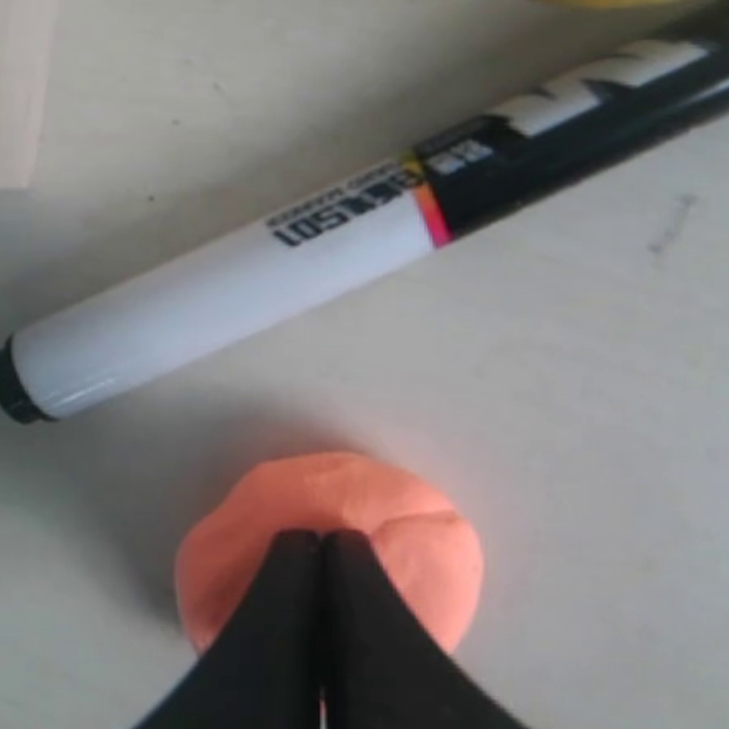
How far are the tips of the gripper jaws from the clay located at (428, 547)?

Approximately 1.7 centimeters

